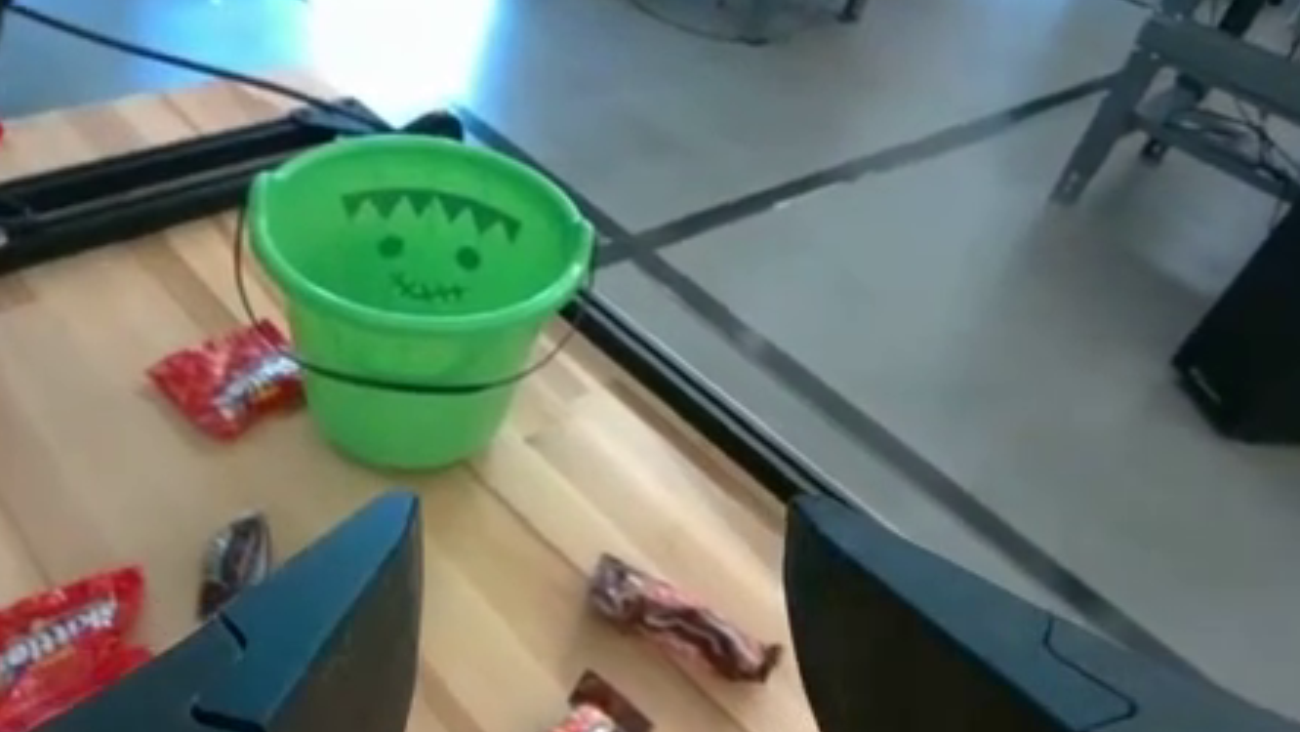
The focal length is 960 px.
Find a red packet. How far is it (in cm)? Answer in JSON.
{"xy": [45, 651], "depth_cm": 40.0}
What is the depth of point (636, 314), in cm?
208.6
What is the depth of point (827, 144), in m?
2.855
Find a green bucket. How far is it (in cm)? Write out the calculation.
Pixel: (420, 241)
Opposite edges: (387, 137), (491, 438)
Span in the image = √((491 - 387)² + (438 - 137)²) = 318 px
Physical span ≈ 17.6 cm
Depth = focal length · physical span / span in the image = 960 · 17.6 / 318 = 53.1 cm
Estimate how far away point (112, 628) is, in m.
0.412
